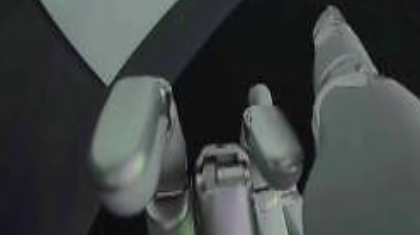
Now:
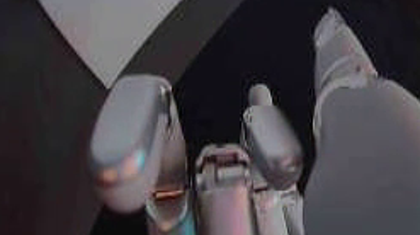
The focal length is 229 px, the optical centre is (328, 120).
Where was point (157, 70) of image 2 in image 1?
[156, 70]
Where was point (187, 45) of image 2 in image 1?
[187, 42]
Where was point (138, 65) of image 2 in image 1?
[137, 63]
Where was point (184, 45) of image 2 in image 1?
[183, 42]
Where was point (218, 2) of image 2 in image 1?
out of view
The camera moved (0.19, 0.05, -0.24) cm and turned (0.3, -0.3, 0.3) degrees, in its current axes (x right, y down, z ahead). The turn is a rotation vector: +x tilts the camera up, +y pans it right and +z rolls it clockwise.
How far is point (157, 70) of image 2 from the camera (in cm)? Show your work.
In image 1: (156, 70)
Lens distortion: too large to triangulate
Depth by eye ≈ 23.0 cm
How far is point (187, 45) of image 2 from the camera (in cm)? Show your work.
In image 1: (187, 42)
Lens distortion: too large to triangulate
Depth by eye ≈ 27.2 cm
